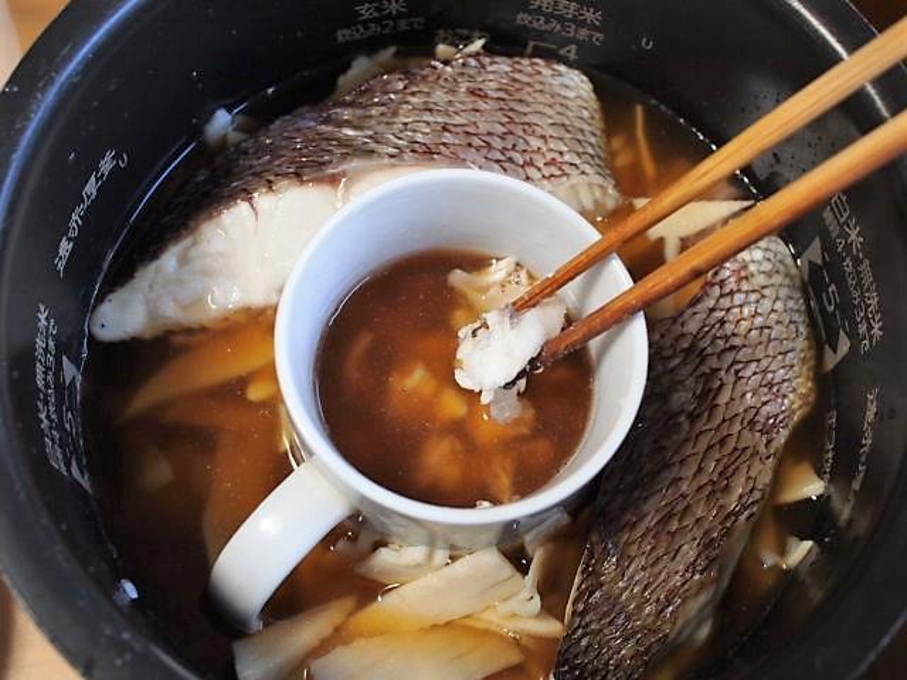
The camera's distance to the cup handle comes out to 346 mm.
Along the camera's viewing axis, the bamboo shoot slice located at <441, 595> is 390 mm out.
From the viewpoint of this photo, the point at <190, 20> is 405 mm away.
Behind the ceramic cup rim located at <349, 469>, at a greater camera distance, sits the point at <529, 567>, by 55 mm.
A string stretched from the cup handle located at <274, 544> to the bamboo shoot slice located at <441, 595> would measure 60 mm.
